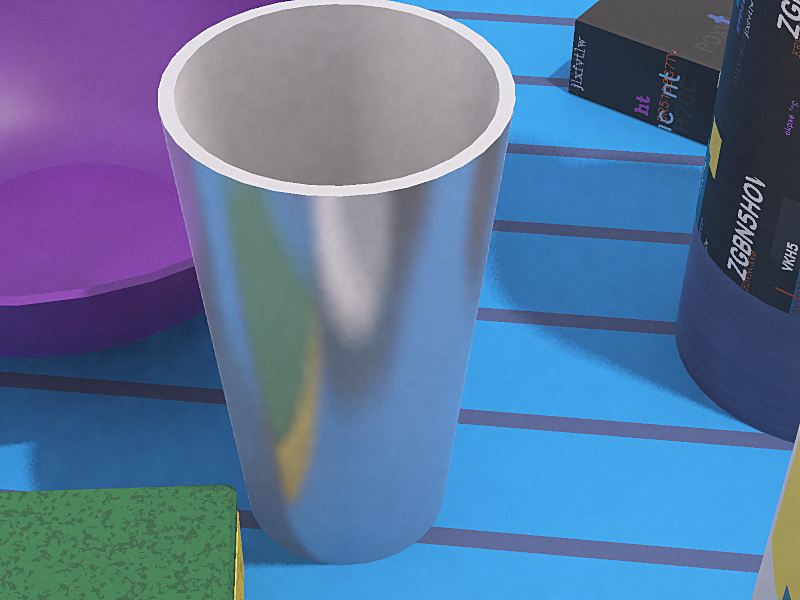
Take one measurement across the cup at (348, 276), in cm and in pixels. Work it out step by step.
True size ≈ 5.9 cm
Endpoints: (205, 309), (489, 244)
Size in pixels = √((489 - 205)² + (309 - 244)²) = 291 px
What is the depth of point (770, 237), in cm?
33.5
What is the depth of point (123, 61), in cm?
45.5
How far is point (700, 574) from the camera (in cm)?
33.5
